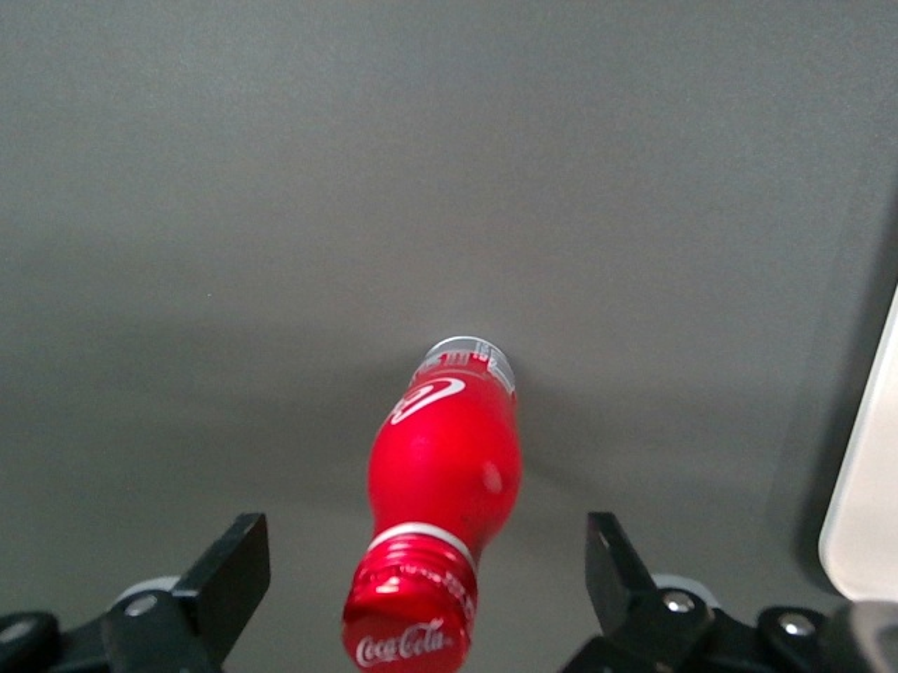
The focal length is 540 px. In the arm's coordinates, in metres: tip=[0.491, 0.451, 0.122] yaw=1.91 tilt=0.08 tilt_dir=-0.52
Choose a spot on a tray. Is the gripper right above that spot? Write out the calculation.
Tray: pixel (866, 477)
Spot straight below the gripper: (421, 522)
Gap right in the image ≈ 0.218 m
Gap up in the image ≈ -0.047 m, ignoring height (the point only appears above the landing spot because of the viewpoint)
Image right, in the arm's axes = (cos(yaw), sin(yaw)) = (cos(1.91), sin(1.91)) = (-0.333, 0.943)
Image up, in the arm's axes = (-sin(yaw), cos(yaw)) = (-0.943, -0.333)
Move = gap right × image right + gap up × image up = 0.218 × (-0.333, 0.943) + (-0.047) × (-0.943, -0.333) = (-0.028, 0.221) m
New position = tip + move = (0.491, 0.451) + (-0.028, 0.221) = (0.463, 0.672) m
Length of the move = √((-0.028)² + 0.221²) = 0.223 m
Lined up (within 0.02 m)? 0.223 ≥ 0.02, so no
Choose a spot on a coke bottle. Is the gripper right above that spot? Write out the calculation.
Coke bottle: pixel (438, 530)
Spot straight below the gripper: (421, 522)
Gap right in the image ≈ 0.006 m
Gap up in the image ≈ 0.009 m
Image right, in the arm's axes = (cos(yaw), sin(yaw)) = (cos(1.91), sin(1.91)) = (-0.333, 0.943)
Image up, in the arm's axes = (-sin(yaw), cos(yaw)) = (-0.943, -0.333)
Move = gap right × image right + gap up × image up = 0.006 × (-0.333, 0.943) + 0.009 × (-0.943, -0.333) = (-0.010, 0.003) m
New position = tip + move = (0.491, 0.451) + (-0.010, 0.003) = (0.481, 0.454) m
Length of the move = √((-0.010)² + 0.003²) = 0.010 m
Lined up (within 0.02 m)? 0.010 < 0.02, so yes
